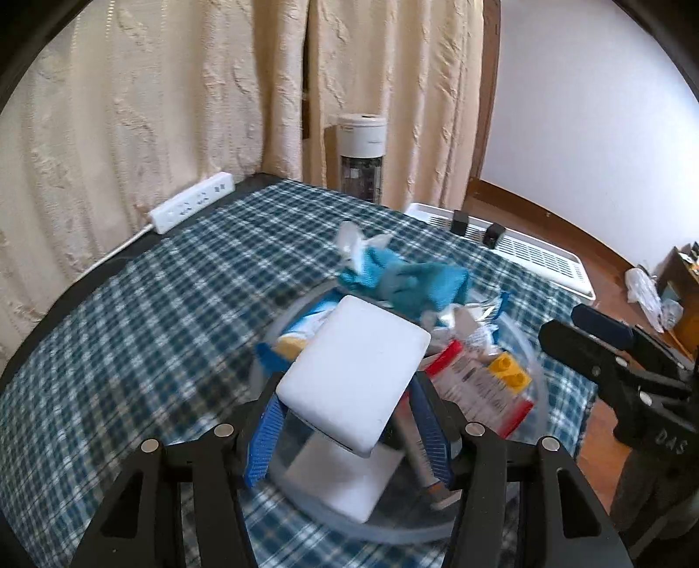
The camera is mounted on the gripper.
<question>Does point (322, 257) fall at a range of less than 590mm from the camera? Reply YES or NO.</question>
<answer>YES</answer>
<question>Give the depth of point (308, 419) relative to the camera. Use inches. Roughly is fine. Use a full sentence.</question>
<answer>Point (308, 419) is at a depth of 4in.</answer>
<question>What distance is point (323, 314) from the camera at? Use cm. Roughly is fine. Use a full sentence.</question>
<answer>In camera coordinates, point (323, 314) has a depth of 21cm.</answer>
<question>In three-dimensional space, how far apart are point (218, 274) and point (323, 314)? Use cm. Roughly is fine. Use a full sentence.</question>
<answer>Between point (218, 274) and point (323, 314), the distance is 18cm.</answer>
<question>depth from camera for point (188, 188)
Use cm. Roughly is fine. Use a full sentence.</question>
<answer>The range from the camera to point (188, 188) is 42cm.</answer>
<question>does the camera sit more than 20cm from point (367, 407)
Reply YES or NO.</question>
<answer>NO</answer>
